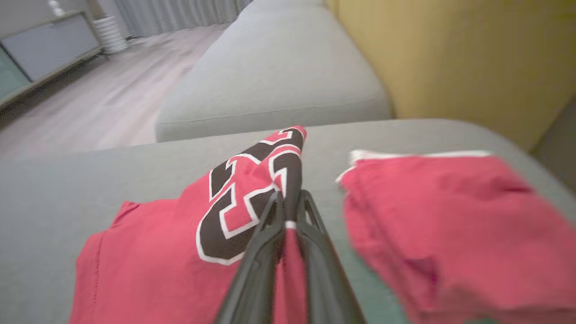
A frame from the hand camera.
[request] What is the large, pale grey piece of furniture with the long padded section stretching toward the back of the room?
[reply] a sofa
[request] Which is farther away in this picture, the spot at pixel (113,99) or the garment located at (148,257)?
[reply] The spot at pixel (113,99)
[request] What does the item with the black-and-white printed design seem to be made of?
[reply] It seems to be made of soft red fabric.
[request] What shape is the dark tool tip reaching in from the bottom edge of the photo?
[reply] tapered, narrowing toward the top
